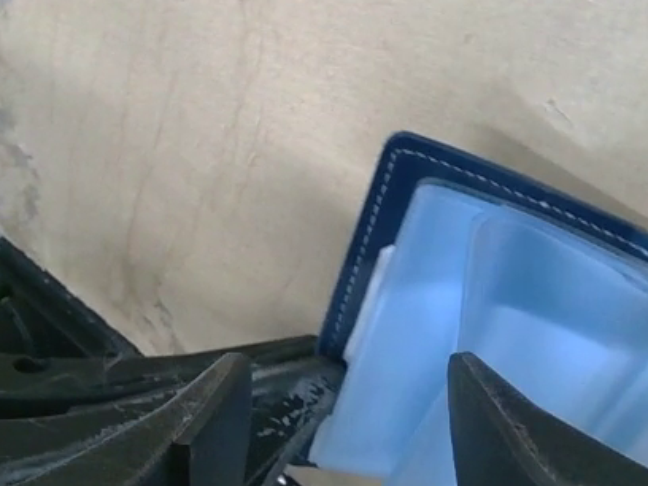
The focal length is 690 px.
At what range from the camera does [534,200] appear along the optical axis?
0.15m

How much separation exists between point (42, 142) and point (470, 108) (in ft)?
0.75

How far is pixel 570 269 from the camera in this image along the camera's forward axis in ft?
0.51

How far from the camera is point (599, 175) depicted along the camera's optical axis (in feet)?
0.50

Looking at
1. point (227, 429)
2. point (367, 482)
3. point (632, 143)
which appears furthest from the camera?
point (367, 482)

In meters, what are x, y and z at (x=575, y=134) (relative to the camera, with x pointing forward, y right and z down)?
(0.155, 0.057, -0.024)

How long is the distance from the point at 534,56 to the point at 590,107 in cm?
1.7

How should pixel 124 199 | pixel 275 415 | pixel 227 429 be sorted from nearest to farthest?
pixel 227 429 → pixel 275 415 → pixel 124 199

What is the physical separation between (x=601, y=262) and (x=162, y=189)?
17.6 centimetres

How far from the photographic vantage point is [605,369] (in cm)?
16.0

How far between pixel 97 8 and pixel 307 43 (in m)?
0.10

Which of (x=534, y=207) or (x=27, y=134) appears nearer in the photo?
(x=534, y=207)

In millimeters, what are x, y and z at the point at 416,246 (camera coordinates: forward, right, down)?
(160, 22, 1)

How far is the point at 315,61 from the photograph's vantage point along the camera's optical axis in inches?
7.85

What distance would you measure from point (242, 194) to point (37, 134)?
0.14 metres

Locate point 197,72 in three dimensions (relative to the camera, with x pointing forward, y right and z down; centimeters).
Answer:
(23.6, -4.2, -5.6)

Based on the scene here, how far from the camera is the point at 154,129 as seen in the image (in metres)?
0.26

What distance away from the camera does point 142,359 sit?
7.33 inches

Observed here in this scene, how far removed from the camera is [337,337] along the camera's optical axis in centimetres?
18.0

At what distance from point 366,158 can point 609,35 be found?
75mm

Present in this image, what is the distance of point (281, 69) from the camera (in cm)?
20.9

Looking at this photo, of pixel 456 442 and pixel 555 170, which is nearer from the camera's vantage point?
pixel 456 442
